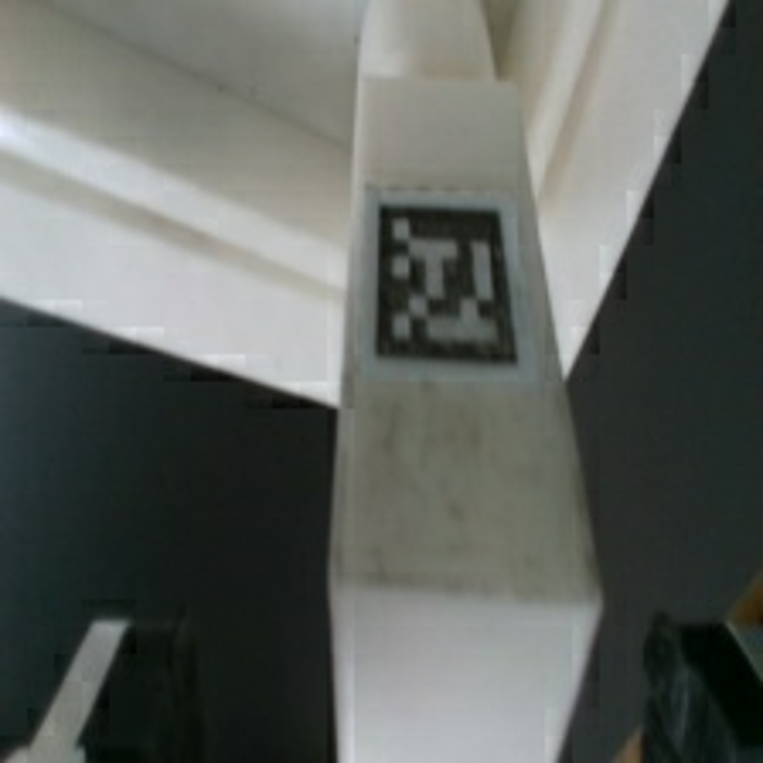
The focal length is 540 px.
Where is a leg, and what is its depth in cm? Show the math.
Pixel: (451, 444)
Opposite edges: (345, 381), (560, 381)
Span in pixels = 560 - 345 = 215 px
Actual span ≈ 3.0 cm
Distance = focal length · actual span / span in pixels = 540 · 3.0 / 215 = 7.5 cm
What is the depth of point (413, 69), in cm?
10.9
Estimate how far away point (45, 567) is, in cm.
22.5
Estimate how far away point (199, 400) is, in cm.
18.8
